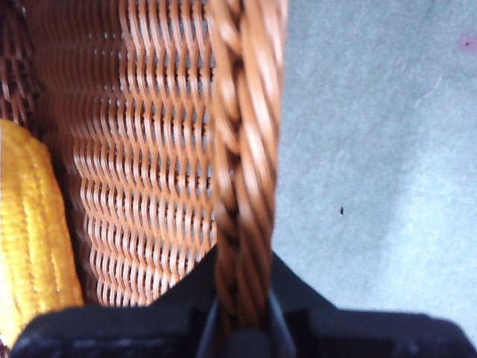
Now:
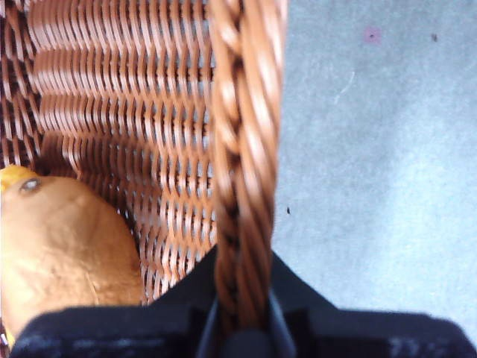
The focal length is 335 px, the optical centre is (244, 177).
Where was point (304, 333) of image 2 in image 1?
on the gripper
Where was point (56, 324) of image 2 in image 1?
on the gripper
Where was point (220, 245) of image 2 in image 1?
on the gripper
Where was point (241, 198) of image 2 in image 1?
moved
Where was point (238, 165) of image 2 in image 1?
moved
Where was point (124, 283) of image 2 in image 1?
moved
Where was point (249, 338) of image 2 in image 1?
on the gripper
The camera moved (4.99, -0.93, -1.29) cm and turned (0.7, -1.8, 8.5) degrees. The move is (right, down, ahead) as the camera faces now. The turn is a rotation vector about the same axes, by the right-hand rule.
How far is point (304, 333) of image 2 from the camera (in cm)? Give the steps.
Same point in image 1: it moves with the camera, so can't triangulate
Estimated depth ≈ 5.7 cm
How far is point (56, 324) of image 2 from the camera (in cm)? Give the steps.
Same point in image 1: it moves with the camera, so can't triangulate
Estimated depth ≈ 5.4 cm
